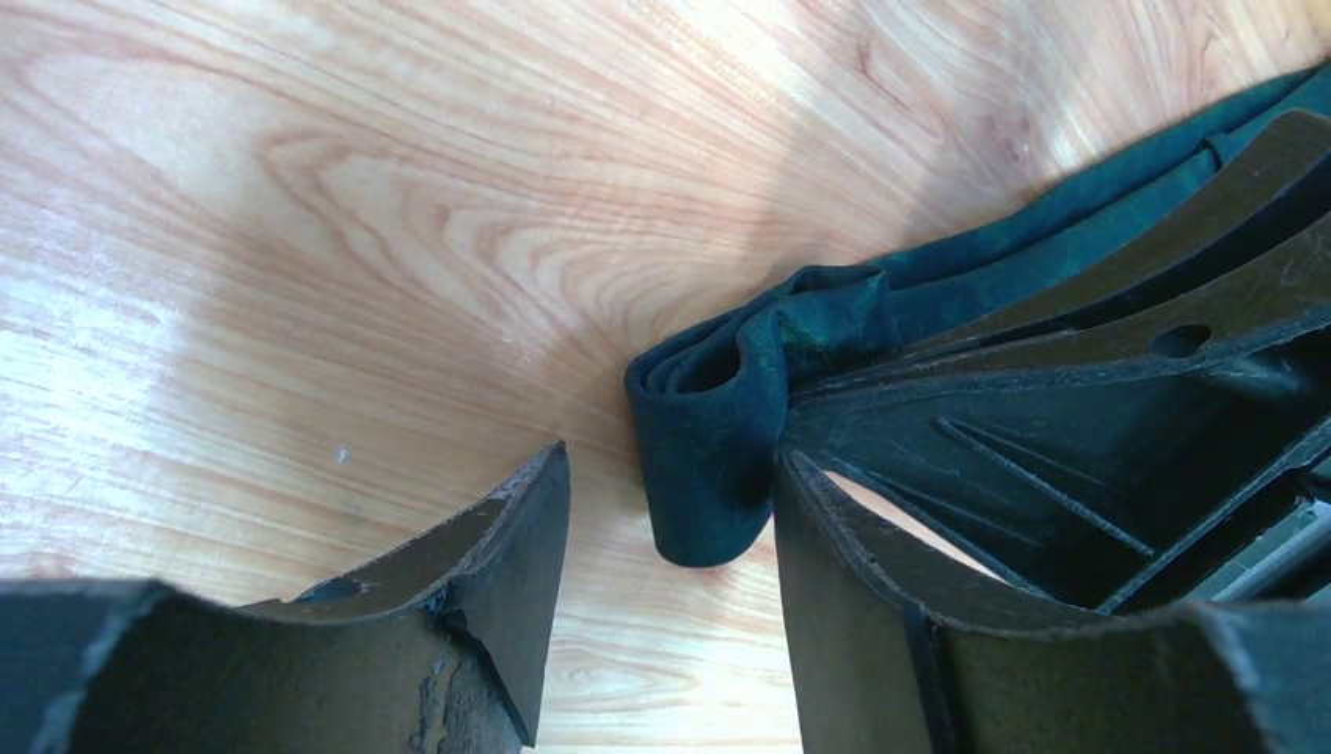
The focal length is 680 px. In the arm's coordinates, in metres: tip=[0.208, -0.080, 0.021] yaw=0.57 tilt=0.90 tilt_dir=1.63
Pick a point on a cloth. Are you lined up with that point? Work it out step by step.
Cloth: pixel (848, 313)
Where the gripper would land if lowered vertically: (671, 461)
Gap right in the picture ≈ 0.048 m
Gap up in the picture ≈ 0.032 m
Picture right, in the arm's axes = (cos(yaw), sin(yaw)) = (cos(0.57), sin(0.57)) = (0.842, 0.540)
Picture up, in the arm's axes = (-sin(yaw), cos(yaw)) = (-0.540, 0.842)
Move = gap right × picture right + gap up × picture up = 0.048 × (0.842, 0.540) + 0.032 × (-0.540, 0.842) = (0.023, 0.053) m
New position = tip + move = (0.208, -0.080) + (0.023, 0.053) = (0.231, -0.027) m
Length of the move = √(0.023² + 0.053²) = 0.058 m
Lined up (within 0.02 m)? 0.058 ≥ 0.02, so no
